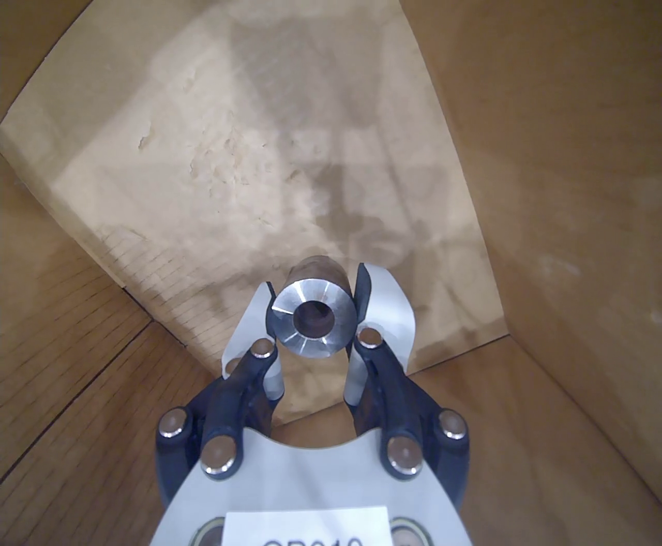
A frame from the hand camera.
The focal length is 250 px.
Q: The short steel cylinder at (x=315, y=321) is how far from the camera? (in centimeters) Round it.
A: Somewhere near 11 centimeters.
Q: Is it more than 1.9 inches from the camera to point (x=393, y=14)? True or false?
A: True
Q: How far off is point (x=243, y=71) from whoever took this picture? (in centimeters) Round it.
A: The depth is 11 centimeters.
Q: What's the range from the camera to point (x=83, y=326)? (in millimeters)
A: Roughly 133 millimeters from the viewpoint.
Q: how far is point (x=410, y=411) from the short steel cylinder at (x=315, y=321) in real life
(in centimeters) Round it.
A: Around 6 centimeters.
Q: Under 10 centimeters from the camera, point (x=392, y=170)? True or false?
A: False
